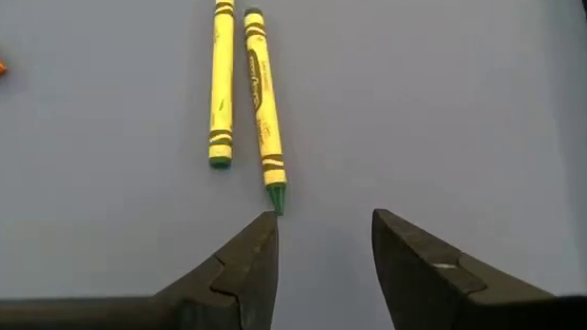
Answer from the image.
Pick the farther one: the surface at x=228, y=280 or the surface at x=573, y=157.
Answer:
In this photo, of the surface at x=228, y=280 and the surface at x=573, y=157, the more distant one is the surface at x=573, y=157.
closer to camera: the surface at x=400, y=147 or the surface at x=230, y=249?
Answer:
Out of the surface at x=400, y=147 and the surface at x=230, y=249, closest to the camera is the surface at x=230, y=249.
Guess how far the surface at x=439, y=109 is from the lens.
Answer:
The distance from the camera to the surface at x=439, y=109 is 0.157 m.
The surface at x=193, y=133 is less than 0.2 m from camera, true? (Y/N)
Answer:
Y
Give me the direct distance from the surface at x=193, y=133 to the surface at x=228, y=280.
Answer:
The surface at x=193, y=133 and the surface at x=228, y=280 are 0.088 m apart.
